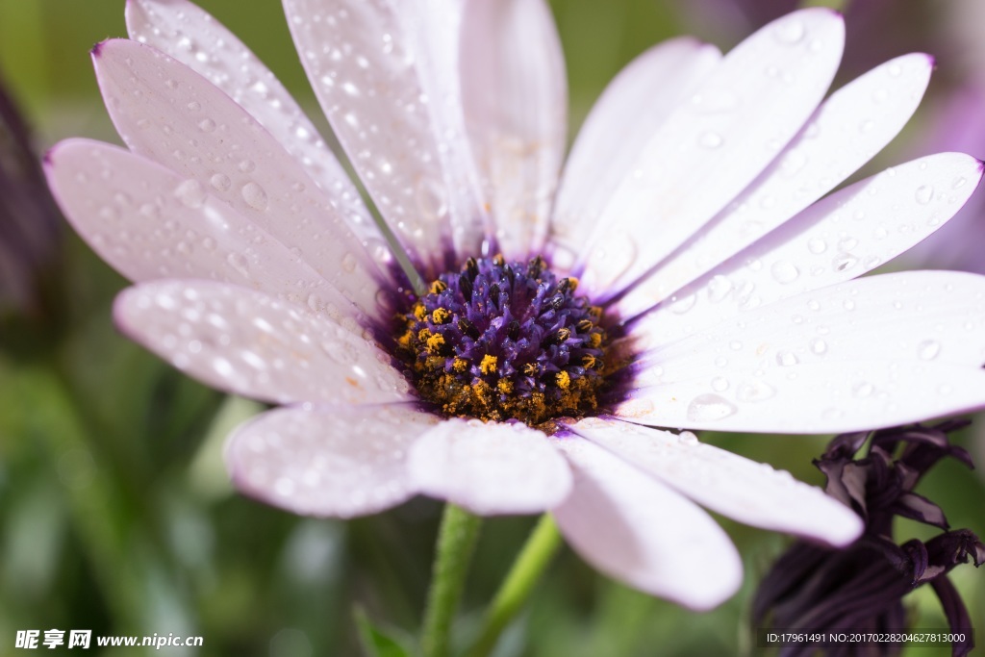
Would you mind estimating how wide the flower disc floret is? ~15mm
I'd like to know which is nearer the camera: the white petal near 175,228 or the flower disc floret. the white petal
